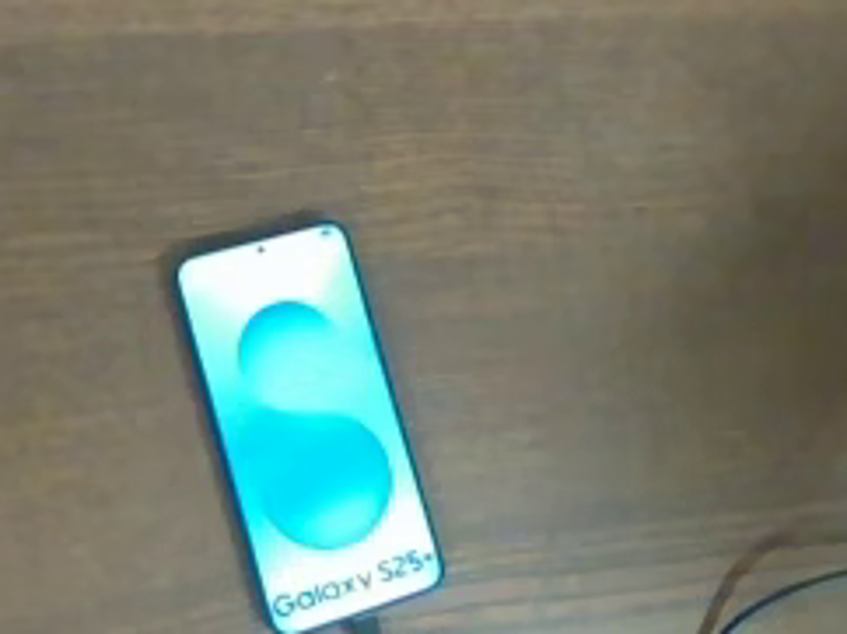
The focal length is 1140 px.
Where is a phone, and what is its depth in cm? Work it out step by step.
Pixel: (334, 520)
Edges: (254, 240), (360, 610)
Span in the image = √((360 − 254)² + (610 − 240)²) = 385 px
True span ≈ 15.7 cm
Depth = focal length × true span / span in the image = 1140 × 15.7 / 385 = 46.5 cm
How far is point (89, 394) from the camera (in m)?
0.456
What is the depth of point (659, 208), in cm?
53.7
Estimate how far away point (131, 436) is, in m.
0.458
